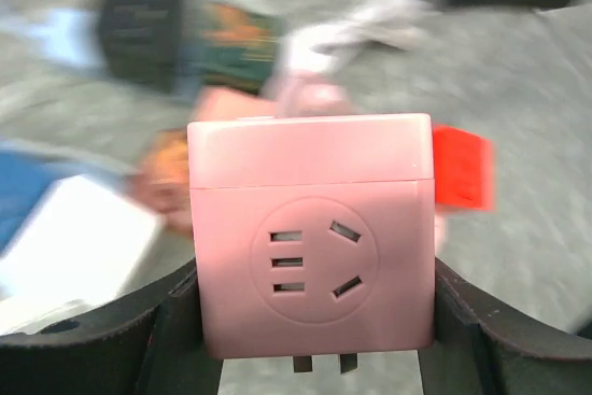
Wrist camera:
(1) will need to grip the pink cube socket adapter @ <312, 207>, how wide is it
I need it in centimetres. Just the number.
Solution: 6
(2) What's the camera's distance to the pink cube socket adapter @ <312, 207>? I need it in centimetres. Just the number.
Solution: 10
